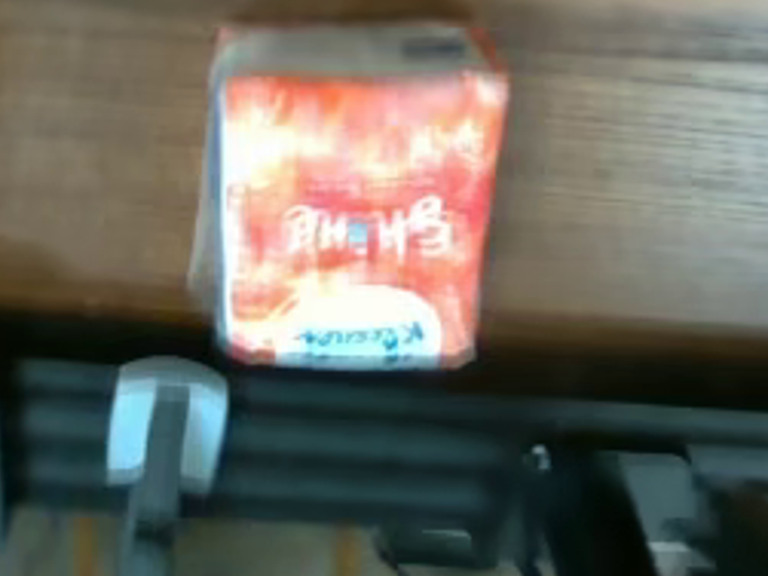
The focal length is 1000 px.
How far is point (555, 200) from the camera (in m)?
0.23
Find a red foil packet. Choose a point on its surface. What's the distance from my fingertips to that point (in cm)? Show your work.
Where the fingertips would meet: pixel (292, 541), depth ~ 9.5 cm
Red foil packet: pixel (356, 108), depth ~ 18.0 cm
Forward = object depth - fingertip depth = 18.0 - 9.5 = 8.5 cm
Right of the fingertips ~ 1.1 cm
Down from the fingertips ~ -4.8 cm
Straight-line distance = sqrt(forward**2 + right**2 + down**2) = sqrt(8.5**2 + 1.1**2 + (-4.8)**2) = 9.8 cm
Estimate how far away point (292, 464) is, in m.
0.26
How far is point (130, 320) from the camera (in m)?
0.25
